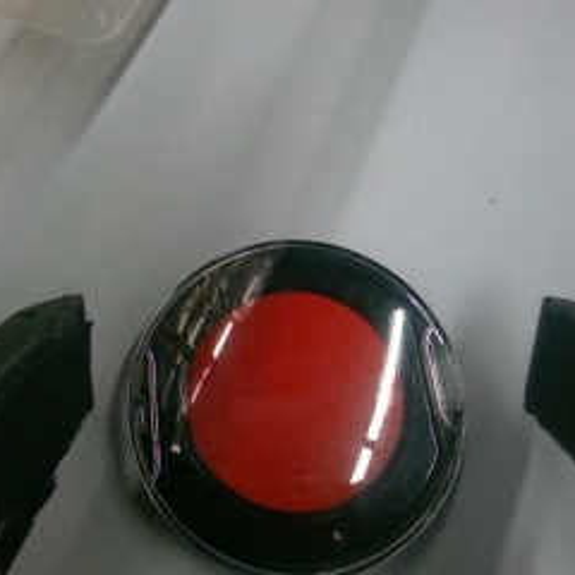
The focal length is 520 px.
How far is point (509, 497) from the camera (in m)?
0.10
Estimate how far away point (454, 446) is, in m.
0.10
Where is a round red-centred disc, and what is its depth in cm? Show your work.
Pixel: (295, 398)
Edge pixels: (294, 293), (294, 511)
Size in the image = 511 − 293 = 218 px
Physical size ≈ 4.1 cm
Distance from the camera = focal length × physical size ÷ size in the image = 520 × 4.1 ÷ 218 = 9.8 cm
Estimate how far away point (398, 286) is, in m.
0.10
